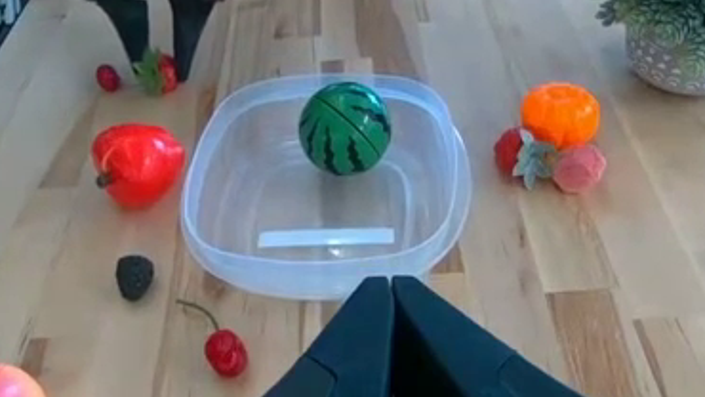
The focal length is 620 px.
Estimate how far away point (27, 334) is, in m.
0.375
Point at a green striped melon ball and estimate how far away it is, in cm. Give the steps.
Location: (343, 128)
Edge pixels: (300, 128), (391, 128)
Span in pixels = 391 - 300 = 91 px
Physical span: about 5.9 cm
Distance = focal length * physical span / span in pixels = 620 * 5.9 / 91 = 40.2 cm
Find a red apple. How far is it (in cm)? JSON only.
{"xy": [140, 161], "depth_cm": 41.7}
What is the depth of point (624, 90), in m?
0.490
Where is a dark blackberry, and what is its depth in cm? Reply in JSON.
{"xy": [132, 275], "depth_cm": 38.1}
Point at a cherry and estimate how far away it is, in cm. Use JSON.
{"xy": [225, 352], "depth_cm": 33.9}
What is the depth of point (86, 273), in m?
0.404
